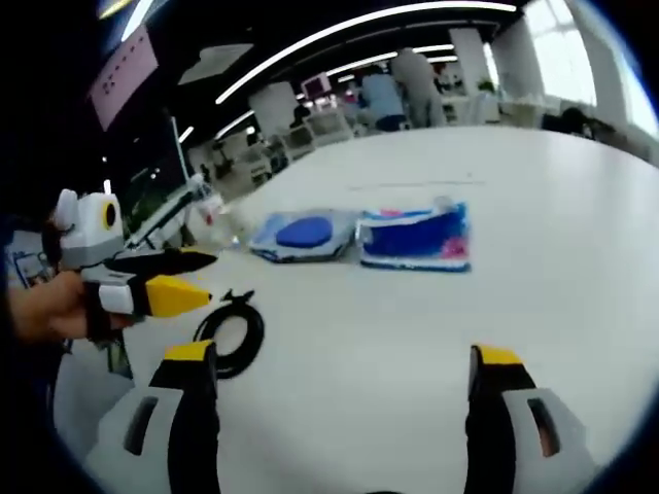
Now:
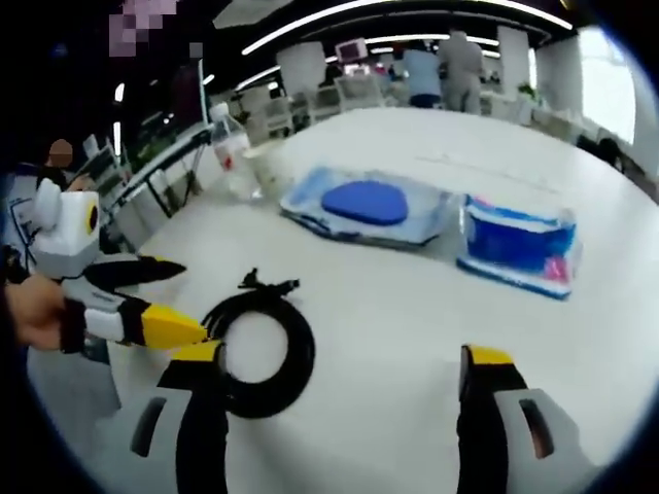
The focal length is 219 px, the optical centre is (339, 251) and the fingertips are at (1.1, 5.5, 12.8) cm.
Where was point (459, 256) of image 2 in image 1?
[361, 257]
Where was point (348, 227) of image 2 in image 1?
[288, 253]
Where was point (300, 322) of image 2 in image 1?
[256, 319]
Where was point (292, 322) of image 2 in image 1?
[252, 319]
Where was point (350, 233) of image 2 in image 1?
[288, 257]
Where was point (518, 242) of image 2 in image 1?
[405, 235]
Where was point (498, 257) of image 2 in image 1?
[395, 251]
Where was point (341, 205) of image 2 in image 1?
[286, 238]
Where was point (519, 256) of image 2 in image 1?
[411, 246]
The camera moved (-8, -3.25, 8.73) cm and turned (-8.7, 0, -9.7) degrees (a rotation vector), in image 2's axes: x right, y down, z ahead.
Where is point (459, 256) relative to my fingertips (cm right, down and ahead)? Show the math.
In image 1: (361, 257)
Lens distortion: too large to triangulate
Depth by eye ≈ 17.6 cm
Right of the camera ≈ 10.8 cm
Down from the camera ≈ 0.5 cm
Offset = (right, down, depth) - fingertips = (10.8, 0.5, 17.6) - (1.1, 5.5, 12.8) = (9.7, -5.0, 4.8) cm
Between the fingers? no
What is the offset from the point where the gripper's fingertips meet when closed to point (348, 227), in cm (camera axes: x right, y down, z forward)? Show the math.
In image 1: (288, 253)
Lens distortion: small
Without the rotation = (288, 253) rotated by (8.7, 0, 9.7) degrees = (291, 211)
Parallax in x = 291 - 348 = -57 px
Pixels from centre = 291 - 339 = -48 px
Depth = (focal length × move right - pixels from centre × move ahead) / parallax = (219 × (-8) - (-48) × 8.73) / (-57) = (-1752 - (-419.04)) / (-57) = -1332.96 / (-57) = 23.4 cm
Right of the camera = (x - centre x) × depth / focal length = (348 - 339) × 23.4 / 219 = 1.0 cm
Down from the camera = (y - centre y) × depth / focal length = (227 - 251) × 23.4 / 219 = -2.6 cm
Offset = (right, down, depth) - fingertips = (1.0, -2.6, 23.4) - (1.1, 5.5, 12.8) = (-0.1, -8.1, 10.6) cm
Between the fingers? no
